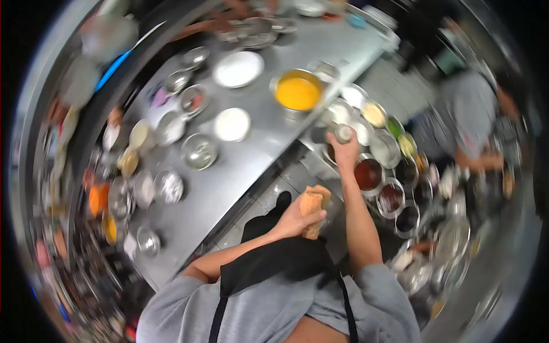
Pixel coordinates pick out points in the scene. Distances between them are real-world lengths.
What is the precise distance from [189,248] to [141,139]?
60.4cm

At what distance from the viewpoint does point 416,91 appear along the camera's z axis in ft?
5.160

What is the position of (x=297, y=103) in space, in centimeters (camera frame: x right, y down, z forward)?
(7.4, -28.8, 66.3)

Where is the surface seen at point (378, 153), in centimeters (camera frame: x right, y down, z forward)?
(45.5, -9.8, 70.4)

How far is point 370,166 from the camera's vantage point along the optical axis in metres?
0.799

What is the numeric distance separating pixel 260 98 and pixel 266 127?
14.4 cm

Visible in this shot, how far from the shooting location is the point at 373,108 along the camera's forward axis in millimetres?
690

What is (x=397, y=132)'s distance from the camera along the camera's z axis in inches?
27.12

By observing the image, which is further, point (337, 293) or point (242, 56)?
point (242, 56)

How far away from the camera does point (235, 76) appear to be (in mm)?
711

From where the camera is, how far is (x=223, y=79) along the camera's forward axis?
28.11 inches

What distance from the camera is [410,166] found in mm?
677

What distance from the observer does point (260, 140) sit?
75.8 centimetres

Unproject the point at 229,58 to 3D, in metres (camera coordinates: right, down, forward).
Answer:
(-0.253, -0.594, 0.728)

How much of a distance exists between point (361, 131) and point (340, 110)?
0.471 ft

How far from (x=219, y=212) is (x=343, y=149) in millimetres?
540

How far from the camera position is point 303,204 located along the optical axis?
0.386 meters

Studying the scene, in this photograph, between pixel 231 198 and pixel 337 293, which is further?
pixel 231 198

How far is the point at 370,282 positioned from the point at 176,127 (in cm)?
89.4

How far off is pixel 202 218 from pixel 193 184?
15.6 cm
